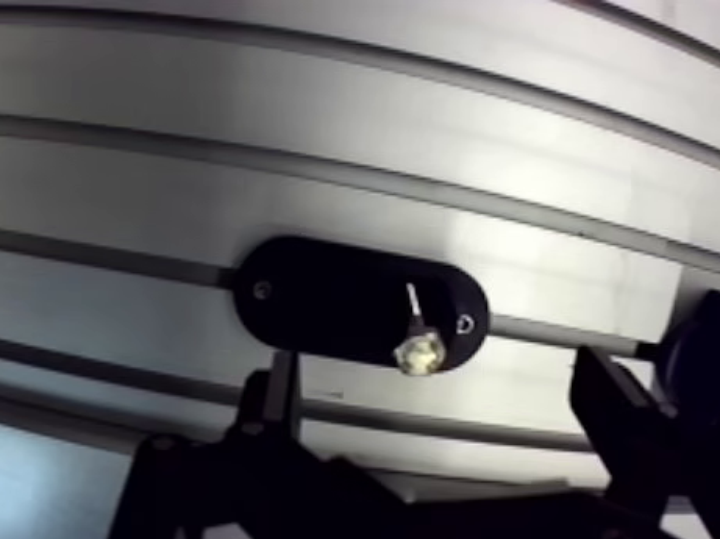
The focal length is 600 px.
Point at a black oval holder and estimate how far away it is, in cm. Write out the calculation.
Location: (314, 297)
Endpoints: (226, 281), (489, 330)
Apparent size = √((489 − 226)² + (330 − 281)²) = 268 px
Physical size ≈ 10.8 cm
Distance = focal length × physical size / apparent size = 600 × 10.8 / 268 = 24.2 cm
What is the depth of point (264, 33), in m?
0.228
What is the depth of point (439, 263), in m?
0.240
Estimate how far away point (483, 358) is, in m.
0.254
